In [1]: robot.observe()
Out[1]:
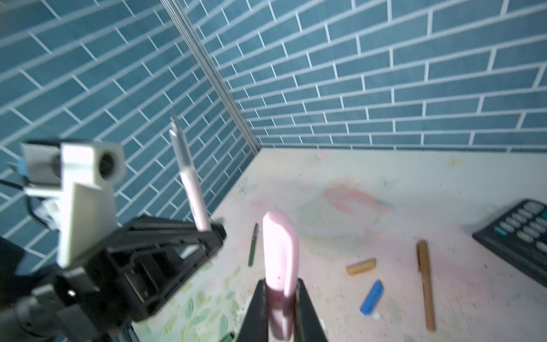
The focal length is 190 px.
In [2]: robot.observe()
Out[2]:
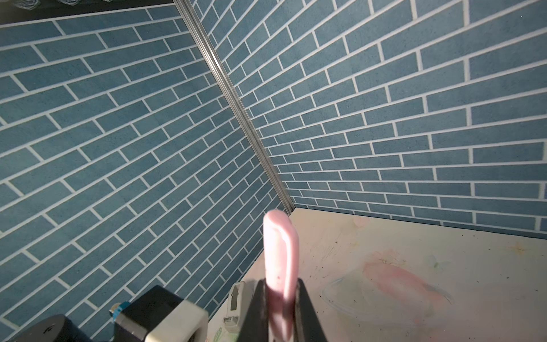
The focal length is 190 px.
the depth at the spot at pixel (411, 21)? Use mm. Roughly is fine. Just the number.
342

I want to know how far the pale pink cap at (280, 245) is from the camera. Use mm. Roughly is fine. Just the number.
77

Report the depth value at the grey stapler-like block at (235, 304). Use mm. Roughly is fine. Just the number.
579

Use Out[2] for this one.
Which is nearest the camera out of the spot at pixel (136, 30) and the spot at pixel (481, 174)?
spot at pixel (481, 174)

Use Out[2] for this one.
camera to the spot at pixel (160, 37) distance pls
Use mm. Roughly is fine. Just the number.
584

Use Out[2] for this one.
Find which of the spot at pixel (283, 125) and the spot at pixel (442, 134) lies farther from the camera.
spot at pixel (283, 125)

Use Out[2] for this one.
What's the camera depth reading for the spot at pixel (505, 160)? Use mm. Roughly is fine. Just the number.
369

